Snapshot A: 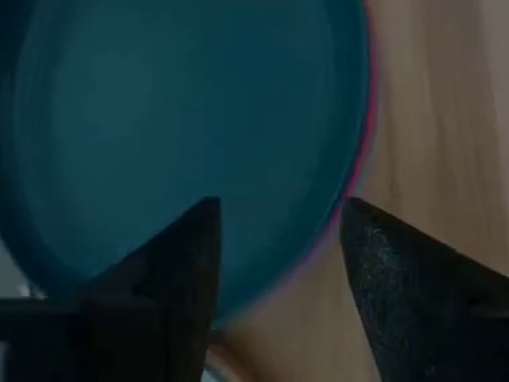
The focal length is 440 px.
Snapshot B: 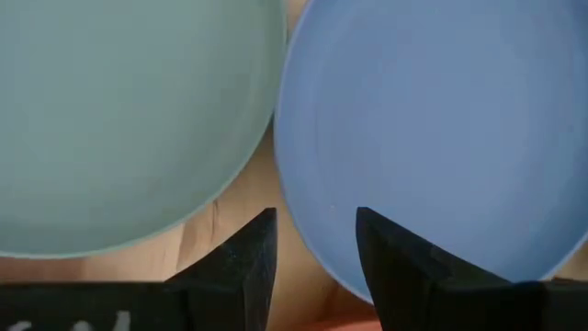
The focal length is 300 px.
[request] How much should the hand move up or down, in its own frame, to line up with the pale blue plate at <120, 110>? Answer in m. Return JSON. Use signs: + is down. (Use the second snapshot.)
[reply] {"down_m": -0.03}
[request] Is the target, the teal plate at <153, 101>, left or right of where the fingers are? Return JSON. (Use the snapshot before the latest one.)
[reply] {"estimate": "left"}
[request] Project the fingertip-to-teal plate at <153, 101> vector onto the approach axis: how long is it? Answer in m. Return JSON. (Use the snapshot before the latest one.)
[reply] {"estimate_m": 0.11}
